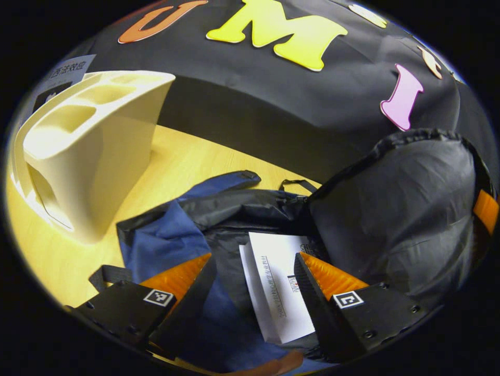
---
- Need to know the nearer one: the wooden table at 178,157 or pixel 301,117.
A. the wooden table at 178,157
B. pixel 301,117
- A
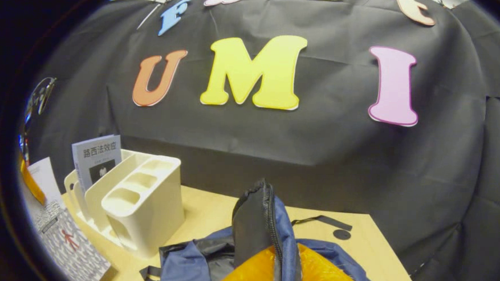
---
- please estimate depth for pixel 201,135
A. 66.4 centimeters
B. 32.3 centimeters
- A
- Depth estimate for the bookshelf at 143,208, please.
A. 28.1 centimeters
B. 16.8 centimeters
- A
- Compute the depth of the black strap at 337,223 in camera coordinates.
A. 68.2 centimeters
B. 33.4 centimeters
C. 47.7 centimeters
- C
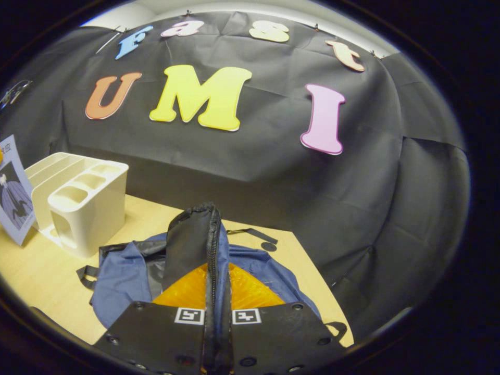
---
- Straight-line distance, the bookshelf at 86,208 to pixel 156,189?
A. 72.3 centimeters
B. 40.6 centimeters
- B
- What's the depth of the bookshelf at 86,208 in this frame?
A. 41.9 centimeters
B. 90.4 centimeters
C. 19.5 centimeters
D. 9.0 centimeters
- C
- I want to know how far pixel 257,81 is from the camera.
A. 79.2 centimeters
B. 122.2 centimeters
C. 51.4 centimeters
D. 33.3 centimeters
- C
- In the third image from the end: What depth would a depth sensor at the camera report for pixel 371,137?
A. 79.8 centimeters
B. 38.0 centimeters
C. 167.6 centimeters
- B
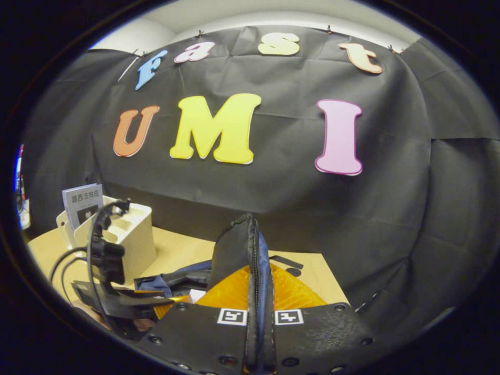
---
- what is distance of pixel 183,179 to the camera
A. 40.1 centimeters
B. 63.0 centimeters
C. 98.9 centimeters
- B
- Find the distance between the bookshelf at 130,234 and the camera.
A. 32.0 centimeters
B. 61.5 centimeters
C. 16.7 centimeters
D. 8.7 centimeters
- A
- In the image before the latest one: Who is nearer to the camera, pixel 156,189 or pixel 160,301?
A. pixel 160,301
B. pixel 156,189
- A
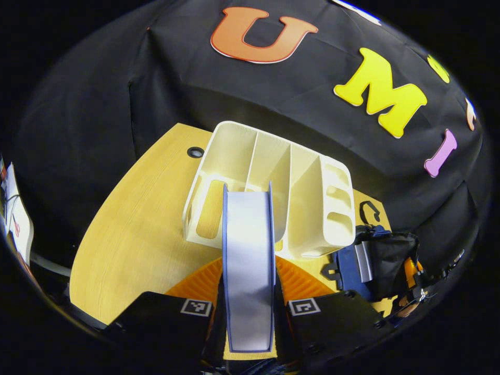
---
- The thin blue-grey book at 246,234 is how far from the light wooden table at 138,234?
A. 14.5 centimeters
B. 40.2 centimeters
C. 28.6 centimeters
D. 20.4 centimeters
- C
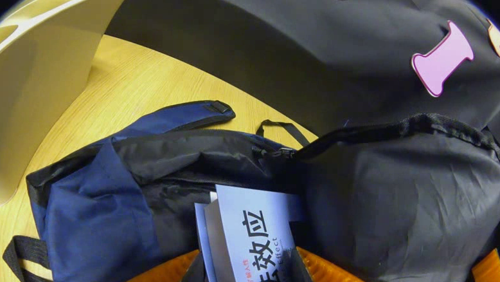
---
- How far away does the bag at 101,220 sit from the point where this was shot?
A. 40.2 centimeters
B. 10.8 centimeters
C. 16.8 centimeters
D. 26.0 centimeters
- B
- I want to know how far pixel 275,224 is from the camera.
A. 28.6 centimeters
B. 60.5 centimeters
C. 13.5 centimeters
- C
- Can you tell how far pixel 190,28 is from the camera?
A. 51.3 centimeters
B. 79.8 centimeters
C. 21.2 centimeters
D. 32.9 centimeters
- D
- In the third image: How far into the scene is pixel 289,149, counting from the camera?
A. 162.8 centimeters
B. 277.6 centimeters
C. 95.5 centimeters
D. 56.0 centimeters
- D
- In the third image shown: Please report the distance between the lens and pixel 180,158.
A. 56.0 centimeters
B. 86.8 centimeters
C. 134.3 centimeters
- A
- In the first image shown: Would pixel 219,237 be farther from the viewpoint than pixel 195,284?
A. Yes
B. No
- A
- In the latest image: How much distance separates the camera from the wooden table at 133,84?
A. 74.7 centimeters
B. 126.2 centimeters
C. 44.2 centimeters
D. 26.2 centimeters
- D
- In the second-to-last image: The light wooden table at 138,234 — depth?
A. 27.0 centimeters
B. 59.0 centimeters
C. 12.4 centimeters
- A
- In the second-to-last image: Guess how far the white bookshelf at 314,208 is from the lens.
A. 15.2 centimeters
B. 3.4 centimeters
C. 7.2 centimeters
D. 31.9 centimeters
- D
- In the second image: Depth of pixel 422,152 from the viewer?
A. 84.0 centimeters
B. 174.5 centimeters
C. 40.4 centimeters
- C
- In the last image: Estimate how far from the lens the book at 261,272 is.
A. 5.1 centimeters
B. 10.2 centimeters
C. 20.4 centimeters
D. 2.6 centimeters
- B
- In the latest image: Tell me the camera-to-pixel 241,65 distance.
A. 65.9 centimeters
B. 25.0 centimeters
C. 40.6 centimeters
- C
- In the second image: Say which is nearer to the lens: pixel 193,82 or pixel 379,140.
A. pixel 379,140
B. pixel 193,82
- A
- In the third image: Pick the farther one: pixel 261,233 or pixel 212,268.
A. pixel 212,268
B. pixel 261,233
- B
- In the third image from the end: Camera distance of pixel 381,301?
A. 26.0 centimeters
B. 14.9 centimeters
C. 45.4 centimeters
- C
